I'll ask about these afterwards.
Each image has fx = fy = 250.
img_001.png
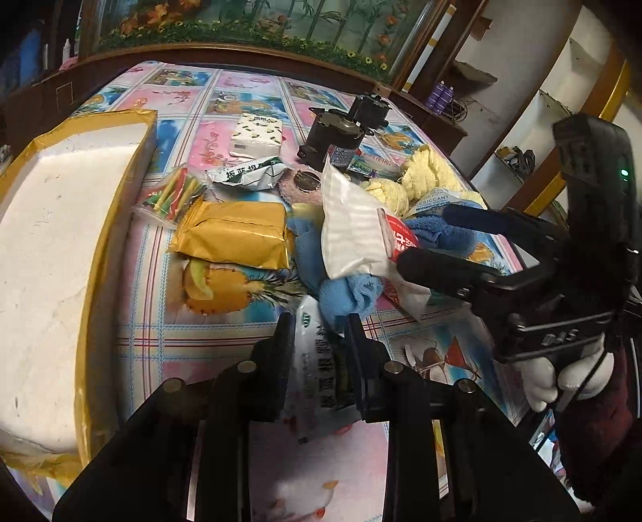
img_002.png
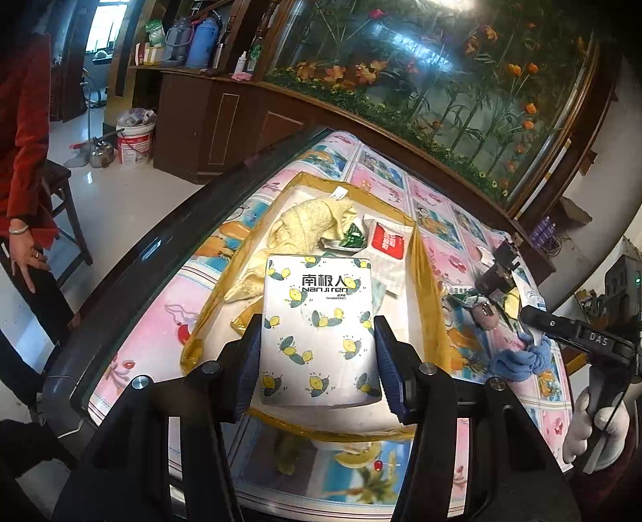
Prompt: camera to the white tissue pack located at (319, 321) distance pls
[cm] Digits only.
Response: 10.8

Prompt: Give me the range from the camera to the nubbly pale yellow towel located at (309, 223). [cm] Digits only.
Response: 22.7

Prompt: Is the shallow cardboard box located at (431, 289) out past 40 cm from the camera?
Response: No.

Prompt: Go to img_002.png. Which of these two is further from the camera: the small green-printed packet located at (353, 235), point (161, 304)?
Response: small green-printed packet located at (353, 235)

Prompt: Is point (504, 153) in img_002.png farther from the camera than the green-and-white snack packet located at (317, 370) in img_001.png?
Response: Yes.

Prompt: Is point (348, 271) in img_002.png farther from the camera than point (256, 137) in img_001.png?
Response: No.

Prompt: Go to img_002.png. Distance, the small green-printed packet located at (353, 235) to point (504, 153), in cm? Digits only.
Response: 152.5

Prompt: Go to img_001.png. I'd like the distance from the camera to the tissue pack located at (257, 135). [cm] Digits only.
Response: 22.5

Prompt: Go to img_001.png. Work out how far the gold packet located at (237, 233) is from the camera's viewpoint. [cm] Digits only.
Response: 13.9

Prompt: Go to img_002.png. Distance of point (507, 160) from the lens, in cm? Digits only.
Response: 111.6

